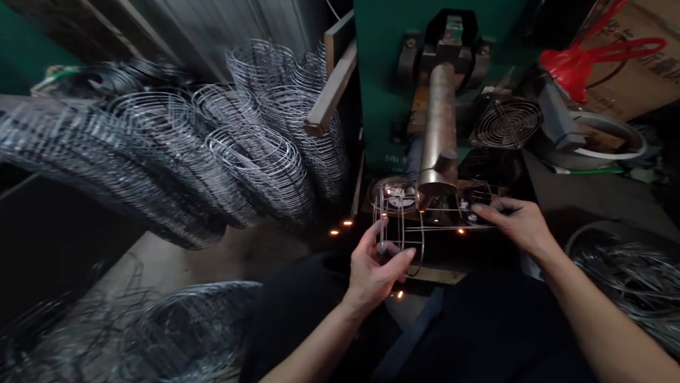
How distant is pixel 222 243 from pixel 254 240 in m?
0.175

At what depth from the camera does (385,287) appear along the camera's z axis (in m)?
0.302

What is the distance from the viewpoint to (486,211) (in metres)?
0.298

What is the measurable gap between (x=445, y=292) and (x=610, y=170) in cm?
82.2

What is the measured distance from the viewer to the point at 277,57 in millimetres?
694

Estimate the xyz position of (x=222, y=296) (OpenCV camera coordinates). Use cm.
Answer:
(-24.0, 29.0, 59.8)

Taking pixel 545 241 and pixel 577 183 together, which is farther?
pixel 577 183

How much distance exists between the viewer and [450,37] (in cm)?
28.2

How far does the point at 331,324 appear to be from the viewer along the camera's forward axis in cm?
32.2

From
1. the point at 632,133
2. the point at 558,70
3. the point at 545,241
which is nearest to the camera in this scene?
the point at 545,241

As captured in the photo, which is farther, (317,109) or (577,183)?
(577,183)

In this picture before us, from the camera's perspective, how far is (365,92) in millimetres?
508

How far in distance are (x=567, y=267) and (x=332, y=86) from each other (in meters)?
0.495

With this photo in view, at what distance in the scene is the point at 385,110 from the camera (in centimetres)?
56.1

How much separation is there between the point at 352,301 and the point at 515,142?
1.771 feet

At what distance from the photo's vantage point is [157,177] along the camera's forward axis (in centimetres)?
77.0

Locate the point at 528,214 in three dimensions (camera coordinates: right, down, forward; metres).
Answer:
(0.263, 0.045, 0.279)

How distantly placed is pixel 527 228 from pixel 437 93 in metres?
0.279

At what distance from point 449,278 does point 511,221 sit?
0.599m

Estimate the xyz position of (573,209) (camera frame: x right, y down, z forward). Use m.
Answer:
(0.738, 0.082, 0.601)

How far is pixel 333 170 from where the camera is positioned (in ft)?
2.412

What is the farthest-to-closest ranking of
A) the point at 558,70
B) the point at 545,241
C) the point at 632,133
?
the point at 632,133 > the point at 558,70 > the point at 545,241
